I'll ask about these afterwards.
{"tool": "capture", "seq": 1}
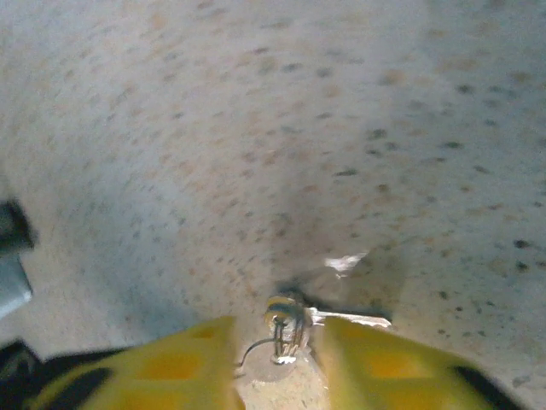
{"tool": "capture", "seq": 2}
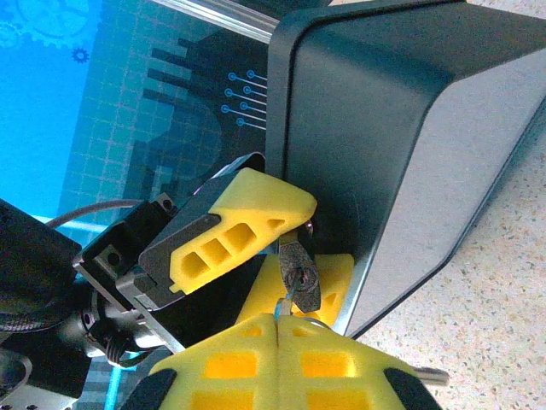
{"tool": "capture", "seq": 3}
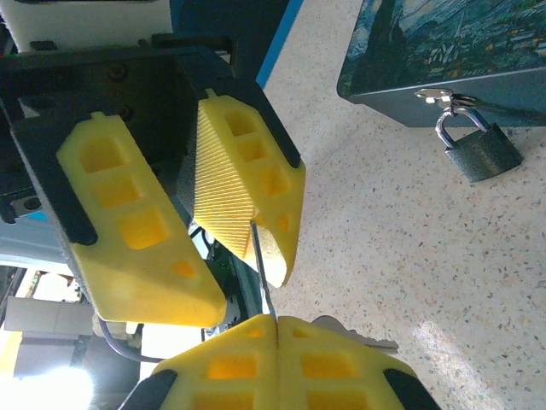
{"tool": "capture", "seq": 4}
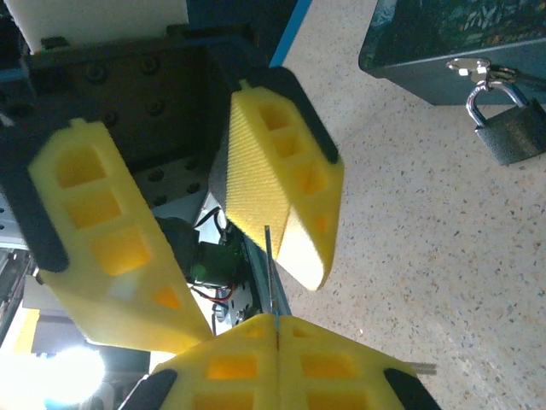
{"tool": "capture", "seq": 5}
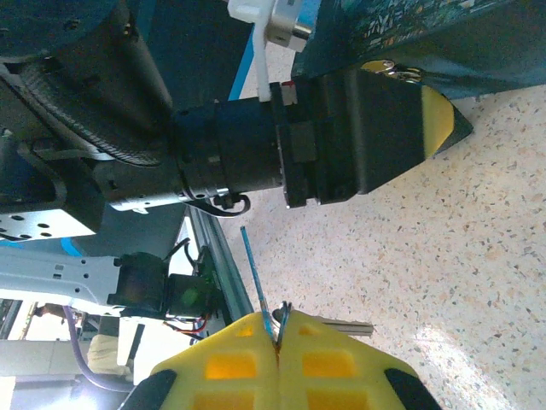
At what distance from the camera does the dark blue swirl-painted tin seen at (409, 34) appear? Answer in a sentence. The distance from the camera to the dark blue swirl-painted tin seen at (409, 34) is 15.3 cm.
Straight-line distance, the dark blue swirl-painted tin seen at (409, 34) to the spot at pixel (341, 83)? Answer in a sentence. A straight line from the dark blue swirl-painted tin seen at (409, 34) to the spot at pixel (341, 83) would be 3.8 cm long.
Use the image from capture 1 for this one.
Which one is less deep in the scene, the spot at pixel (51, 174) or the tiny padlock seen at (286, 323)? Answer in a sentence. In the comparison between the spot at pixel (51, 174) and the tiny padlock seen at (286, 323), the closer to the camera is the tiny padlock seen at (286, 323).
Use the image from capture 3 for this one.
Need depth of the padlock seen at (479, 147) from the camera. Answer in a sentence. The range from the camera to the padlock seen at (479, 147) is 19.6 cm.
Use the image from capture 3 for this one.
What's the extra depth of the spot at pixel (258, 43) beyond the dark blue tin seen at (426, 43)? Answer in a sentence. Compared with the dark blue tin seen at (426, 43), the spot at pixel (258, 43) is farther from the lens by 47.8 cm.
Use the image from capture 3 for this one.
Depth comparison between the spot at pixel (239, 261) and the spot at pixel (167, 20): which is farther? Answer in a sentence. Between the spot at pixel (239, 261) and the spot at pixel (167, 20), the more distant from the lens is the spot at pixel (239, 261).
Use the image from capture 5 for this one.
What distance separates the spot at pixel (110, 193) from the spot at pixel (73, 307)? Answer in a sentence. Measured in 3D, the distance from the spot at pixel (110, 193) to the spot at pixel (73, 307) is 29.6 cm.
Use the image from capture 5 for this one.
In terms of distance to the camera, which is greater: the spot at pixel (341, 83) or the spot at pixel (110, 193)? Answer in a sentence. Comparing the spot at pixel (110, 193) and the spot at pixel (341, 83), the more distant object is the spot at pixel (110, 193).
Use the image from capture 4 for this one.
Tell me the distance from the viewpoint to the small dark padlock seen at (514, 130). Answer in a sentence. By my estimate, the small dark padlock seen at (514, 130) is 18.0 cm from the camera.
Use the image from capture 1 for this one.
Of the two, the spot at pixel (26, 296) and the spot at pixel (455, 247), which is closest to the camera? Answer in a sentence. Comparing how far the spot at pixel (26, 296) and the spot at pixel (455, 247) are from the camera, the nearer is the spot at pixel (455, 247).
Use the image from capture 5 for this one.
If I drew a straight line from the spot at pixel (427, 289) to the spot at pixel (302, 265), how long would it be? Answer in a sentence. The Euclidean distance from the spot at pixel (427, 289) to the spot at pixel (302, 265) measures 13.9 cm.
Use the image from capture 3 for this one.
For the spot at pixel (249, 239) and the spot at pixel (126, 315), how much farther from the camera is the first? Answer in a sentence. Measured from the camera, the spot at pixel (249, 239) sits behind the spot at pixel (126, 315) by 2.4 cm.
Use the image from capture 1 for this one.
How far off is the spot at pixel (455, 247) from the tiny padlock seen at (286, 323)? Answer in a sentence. Between the tiny padlock seen at (286, 323) and the spot at pixel (455, 247), the distance is 5.7 cm.
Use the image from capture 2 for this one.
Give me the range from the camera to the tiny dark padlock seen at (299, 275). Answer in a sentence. Looking through the camera, the tiny dark padlock seen at (299, 275) is about 12.4 cm away.
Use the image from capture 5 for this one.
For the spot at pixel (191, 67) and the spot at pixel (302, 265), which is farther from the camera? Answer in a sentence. For the spot at pixel (191, 67) versus the spot at pixel (302, 265), the deeper object is the spot at pixel (191, 67).
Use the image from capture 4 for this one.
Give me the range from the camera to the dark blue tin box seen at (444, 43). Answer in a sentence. Measured from the camera, the dark blue tin box seen at (444, 43) is 17.2 cm away.
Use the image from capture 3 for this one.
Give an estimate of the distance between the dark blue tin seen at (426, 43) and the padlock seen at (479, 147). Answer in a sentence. The dark blue tin seen at (426, 43) and the padlock seen at (479, 147) are 6.8 cm apart.
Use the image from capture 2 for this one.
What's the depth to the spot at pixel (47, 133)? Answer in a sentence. The camera depth at the spot at pixel (47, 133) is 63.6 cm.
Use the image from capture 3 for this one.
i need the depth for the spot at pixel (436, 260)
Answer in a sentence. The distance from the camera to the spot at pixel (436, 260) is 23.2 cm.
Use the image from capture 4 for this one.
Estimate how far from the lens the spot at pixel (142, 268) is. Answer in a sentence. The estimated depth of the spot at pixel (142, 268) from the camera is 7.6 cm.
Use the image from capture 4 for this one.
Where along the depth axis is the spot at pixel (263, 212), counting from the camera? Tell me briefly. The spot at pixel (263, 212) sits 11.2 cm from the camera.
